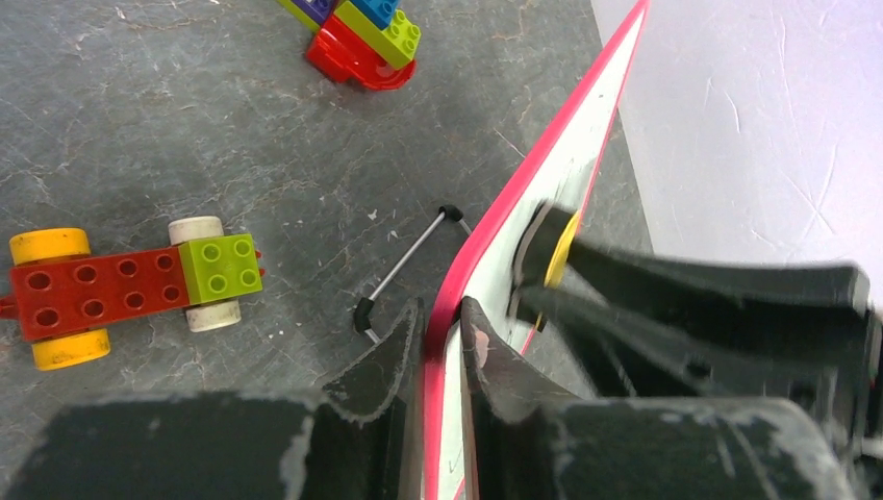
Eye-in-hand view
### For the shortest reach from an image edge to the toy block car at pixel (81, 292), should the arm enter from the right or left edge?
A. right B. left
B

### Which of the image's two halves, left or right, should you print if you want the toy block car at pixel (81, 292) out of the print?
A. left B. right
B

